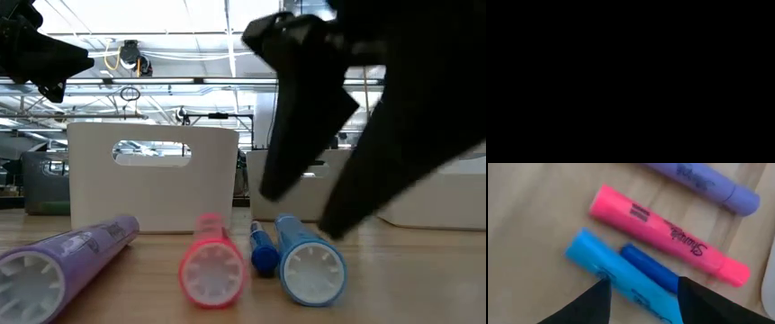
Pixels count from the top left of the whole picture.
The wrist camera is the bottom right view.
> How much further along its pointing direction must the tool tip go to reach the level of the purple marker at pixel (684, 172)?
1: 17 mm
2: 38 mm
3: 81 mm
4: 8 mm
2
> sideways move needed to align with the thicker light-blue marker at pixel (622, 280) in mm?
11 mm left
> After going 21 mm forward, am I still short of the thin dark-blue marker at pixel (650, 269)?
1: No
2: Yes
1
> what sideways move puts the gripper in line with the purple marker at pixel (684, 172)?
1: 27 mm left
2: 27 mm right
2
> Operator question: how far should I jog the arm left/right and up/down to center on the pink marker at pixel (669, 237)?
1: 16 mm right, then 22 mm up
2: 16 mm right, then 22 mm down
1
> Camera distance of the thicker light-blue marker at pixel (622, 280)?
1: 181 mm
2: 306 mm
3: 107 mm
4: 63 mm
3
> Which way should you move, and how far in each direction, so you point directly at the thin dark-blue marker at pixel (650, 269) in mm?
5 mm right, then 5 mm up
